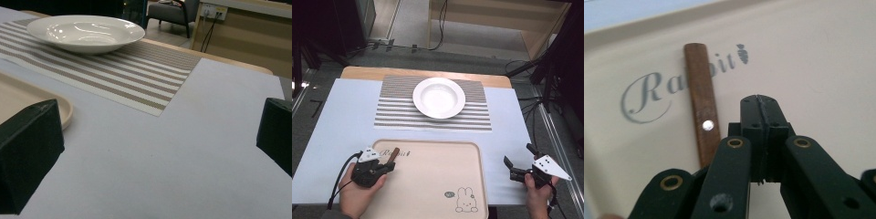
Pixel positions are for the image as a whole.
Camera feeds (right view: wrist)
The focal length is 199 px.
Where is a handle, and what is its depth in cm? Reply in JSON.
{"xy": [700, 107], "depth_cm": 12.5}
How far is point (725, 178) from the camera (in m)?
0.06
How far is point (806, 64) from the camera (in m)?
0.17
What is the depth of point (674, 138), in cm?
11.9
